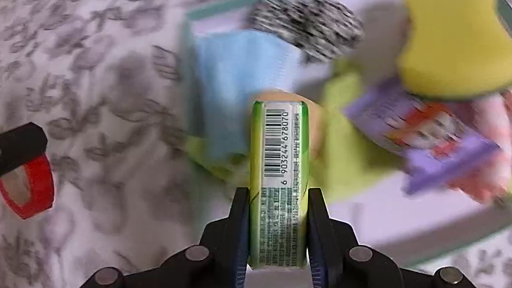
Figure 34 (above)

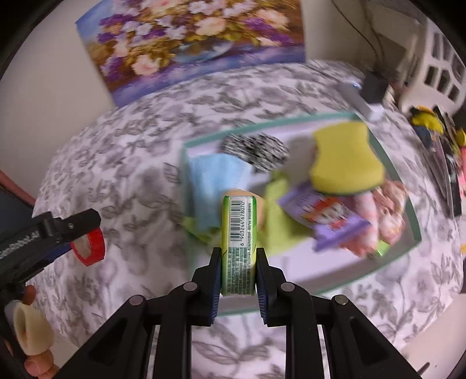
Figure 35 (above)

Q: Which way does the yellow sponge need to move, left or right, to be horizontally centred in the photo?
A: Left
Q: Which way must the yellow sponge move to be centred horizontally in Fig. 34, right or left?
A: Left
